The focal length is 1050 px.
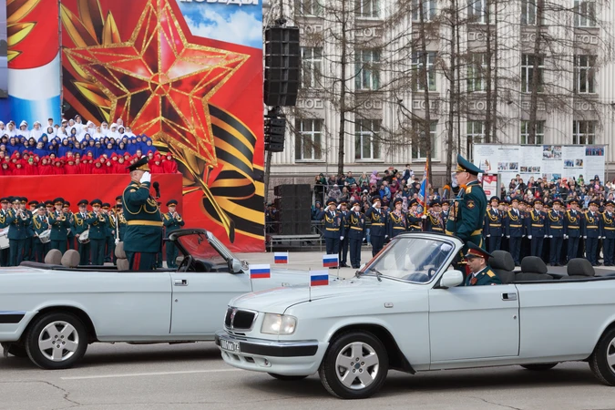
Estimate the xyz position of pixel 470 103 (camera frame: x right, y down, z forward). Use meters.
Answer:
(7.89, -4.92, 50.97)

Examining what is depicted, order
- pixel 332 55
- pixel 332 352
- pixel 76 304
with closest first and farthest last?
pixel 332 352 < pixel 76 304 < pixel 332 55

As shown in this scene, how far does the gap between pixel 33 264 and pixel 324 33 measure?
123 feet

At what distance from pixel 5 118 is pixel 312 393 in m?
23.5

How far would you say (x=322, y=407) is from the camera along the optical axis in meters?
8.93

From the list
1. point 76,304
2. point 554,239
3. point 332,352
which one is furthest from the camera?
point 554,239

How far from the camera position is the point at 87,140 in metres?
28.4

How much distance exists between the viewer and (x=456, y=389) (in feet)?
32.6

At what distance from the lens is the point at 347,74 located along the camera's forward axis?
5055 centimetres

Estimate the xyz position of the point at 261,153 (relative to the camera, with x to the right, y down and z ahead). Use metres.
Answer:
(-1.44, -1.59, 32.56)

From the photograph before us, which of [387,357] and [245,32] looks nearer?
[387,357]

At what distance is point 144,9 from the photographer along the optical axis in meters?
32.0

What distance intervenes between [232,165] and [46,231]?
26.9 feet

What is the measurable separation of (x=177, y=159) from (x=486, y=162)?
504 inches

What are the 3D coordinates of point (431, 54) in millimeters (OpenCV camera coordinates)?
(6027, -7335, 51215)

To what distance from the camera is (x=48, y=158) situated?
2753 centimetres

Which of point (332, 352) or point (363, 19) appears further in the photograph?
point (363, 19)

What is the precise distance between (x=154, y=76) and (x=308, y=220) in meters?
6.45

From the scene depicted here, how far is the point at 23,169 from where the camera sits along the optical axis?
89.9ft

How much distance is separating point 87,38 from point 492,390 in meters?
24.3

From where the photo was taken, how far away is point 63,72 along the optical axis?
31.5m

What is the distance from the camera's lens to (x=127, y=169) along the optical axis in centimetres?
2834

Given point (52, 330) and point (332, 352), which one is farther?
point (52, 330)
